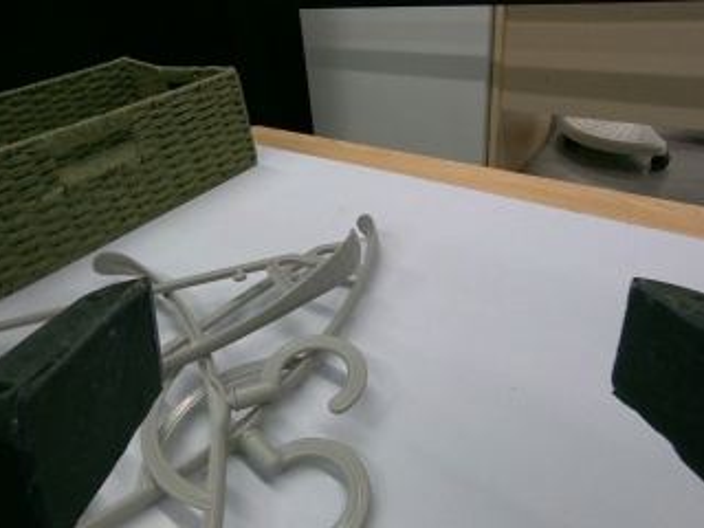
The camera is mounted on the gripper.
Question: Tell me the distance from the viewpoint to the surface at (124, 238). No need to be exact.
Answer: 486 millimetres

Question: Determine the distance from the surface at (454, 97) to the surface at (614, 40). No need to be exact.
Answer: 455 millimetres

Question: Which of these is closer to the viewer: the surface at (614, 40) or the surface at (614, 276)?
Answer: The surface at (614, 276)

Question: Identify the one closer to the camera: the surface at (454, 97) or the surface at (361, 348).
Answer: The surface at (361, 348)

